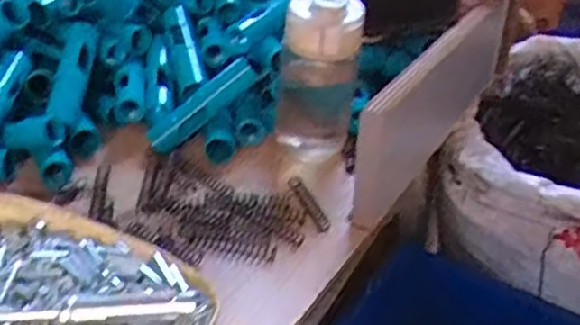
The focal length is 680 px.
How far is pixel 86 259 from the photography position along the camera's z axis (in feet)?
1.489

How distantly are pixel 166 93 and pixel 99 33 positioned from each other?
98mm

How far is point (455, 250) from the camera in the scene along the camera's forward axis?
2.641 feet

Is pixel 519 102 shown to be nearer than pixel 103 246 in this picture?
No

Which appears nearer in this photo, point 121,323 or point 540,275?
point 121,323

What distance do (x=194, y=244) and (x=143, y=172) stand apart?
0.429ft

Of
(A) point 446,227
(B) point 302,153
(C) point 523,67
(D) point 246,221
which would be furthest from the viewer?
(C) point 523,67

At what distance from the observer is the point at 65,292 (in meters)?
0.427

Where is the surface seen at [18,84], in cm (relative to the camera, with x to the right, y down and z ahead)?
(-25.4, -7.3, 63.9)

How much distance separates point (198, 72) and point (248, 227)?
0.693ft

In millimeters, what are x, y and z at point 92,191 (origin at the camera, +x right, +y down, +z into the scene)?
(-174, 25, 601)

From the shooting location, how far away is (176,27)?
2.460 ft

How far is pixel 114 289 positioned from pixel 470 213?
0.444 metres

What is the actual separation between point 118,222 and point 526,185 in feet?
1.306

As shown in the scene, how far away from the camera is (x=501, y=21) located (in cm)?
78.7

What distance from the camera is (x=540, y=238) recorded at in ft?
2.251

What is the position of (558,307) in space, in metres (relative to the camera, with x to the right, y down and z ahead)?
(0.275, 0.148, 0.697)

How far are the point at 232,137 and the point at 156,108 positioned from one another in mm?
92

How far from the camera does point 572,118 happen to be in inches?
37.95

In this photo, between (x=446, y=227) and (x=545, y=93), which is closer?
(x=446, y=227)

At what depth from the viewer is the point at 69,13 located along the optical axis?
0.706 metres

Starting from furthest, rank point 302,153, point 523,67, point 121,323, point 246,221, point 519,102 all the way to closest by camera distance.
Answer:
point 523,67 → point 519,102 → point 302,153 → point 246,221 → point 121,323

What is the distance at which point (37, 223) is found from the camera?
0.492 m
